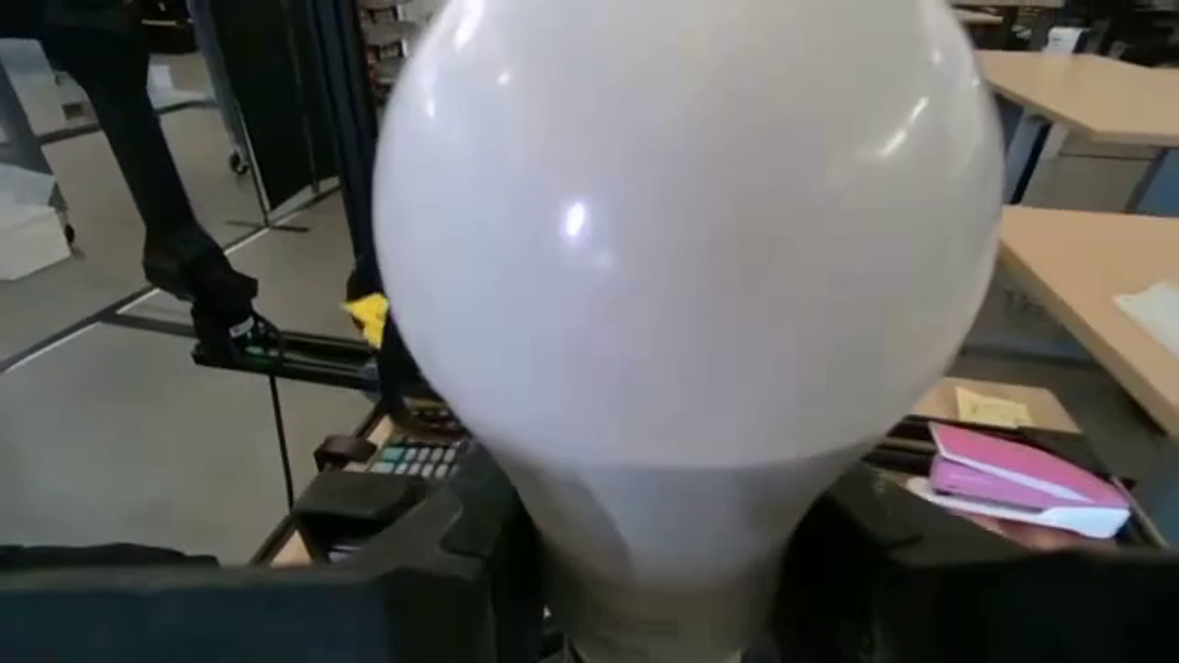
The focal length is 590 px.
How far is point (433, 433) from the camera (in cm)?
60.5
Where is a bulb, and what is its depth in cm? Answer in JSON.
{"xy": [689, 175], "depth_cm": 5.1}
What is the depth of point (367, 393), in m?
0.697
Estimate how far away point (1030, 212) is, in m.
1.008
